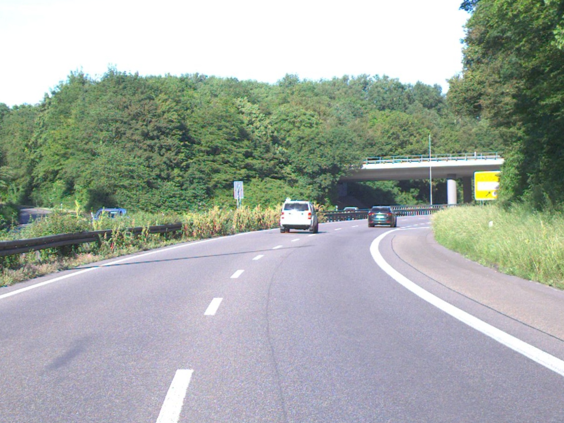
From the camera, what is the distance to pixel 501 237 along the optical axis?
152ft

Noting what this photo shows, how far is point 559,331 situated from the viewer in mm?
20667

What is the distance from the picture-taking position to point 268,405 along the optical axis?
12432mm

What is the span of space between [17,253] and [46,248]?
12.1 ft

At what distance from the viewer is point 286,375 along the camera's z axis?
48.6 ft

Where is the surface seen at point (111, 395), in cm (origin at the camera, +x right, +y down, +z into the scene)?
(-138, 149, 1300)

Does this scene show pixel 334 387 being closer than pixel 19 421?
No

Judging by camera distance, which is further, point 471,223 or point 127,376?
point 471,223

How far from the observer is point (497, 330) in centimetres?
2060

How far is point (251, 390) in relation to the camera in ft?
44.4

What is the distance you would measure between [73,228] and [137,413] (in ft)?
103

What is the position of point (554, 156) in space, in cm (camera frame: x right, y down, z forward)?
(1083, -217, 6377)

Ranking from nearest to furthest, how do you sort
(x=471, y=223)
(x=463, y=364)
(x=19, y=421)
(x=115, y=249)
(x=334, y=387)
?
(x=19, y=421) → (x=334, y=387) → (x=463, y=364) → (x=115, y=249) → (x=471, y=223)

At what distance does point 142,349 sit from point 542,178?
56.3 metres

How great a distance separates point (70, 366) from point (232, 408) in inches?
136

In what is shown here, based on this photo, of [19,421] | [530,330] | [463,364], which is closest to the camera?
[19,421]

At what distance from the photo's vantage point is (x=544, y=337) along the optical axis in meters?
19.7

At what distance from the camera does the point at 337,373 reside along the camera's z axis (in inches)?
595

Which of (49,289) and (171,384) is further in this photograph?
(49,289)

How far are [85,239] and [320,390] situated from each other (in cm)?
2981

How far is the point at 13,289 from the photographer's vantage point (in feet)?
92.4

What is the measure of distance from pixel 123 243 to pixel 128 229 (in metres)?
1.41

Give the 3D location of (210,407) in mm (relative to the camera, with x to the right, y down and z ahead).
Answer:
(-555, 1501, 12336)
